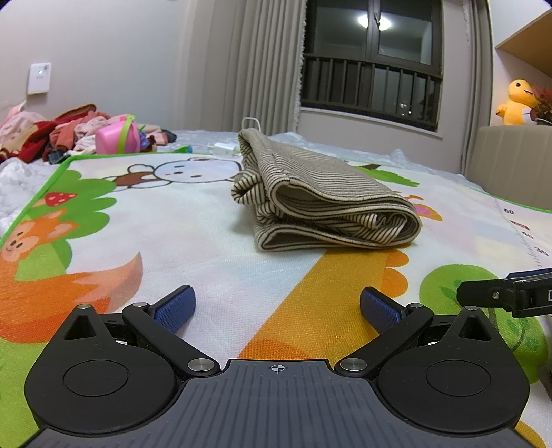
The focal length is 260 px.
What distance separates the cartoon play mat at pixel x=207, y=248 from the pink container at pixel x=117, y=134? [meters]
0.46 meters.

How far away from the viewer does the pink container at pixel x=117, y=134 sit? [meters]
0.47 meters.

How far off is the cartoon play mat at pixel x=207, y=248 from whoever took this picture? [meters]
0.20 meters.

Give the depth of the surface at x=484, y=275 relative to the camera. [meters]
0.19 meters.

